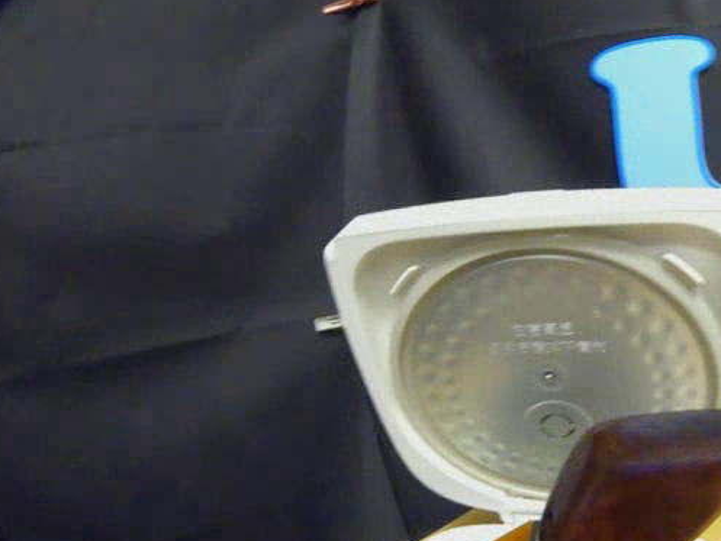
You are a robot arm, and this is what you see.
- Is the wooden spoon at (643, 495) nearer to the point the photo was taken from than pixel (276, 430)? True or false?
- true
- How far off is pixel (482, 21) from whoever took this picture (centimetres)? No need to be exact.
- 67cm
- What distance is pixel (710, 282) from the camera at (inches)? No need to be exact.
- 7in
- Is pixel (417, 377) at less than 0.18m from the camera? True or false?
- false
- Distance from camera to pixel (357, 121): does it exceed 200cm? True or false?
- false
